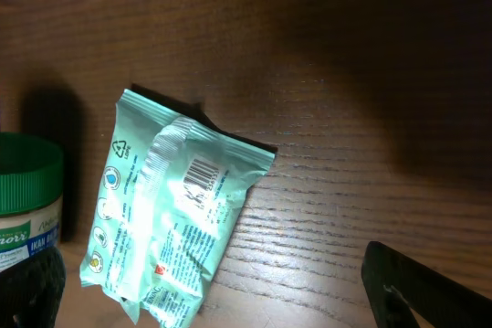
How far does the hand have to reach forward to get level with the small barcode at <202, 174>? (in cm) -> Roughly 5.3 centimetres.
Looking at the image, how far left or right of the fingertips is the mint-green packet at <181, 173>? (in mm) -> 13 millimetres to the left or so.
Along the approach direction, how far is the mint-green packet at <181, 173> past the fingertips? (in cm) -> Roughly 5.6 centimetres ahead of the tips.
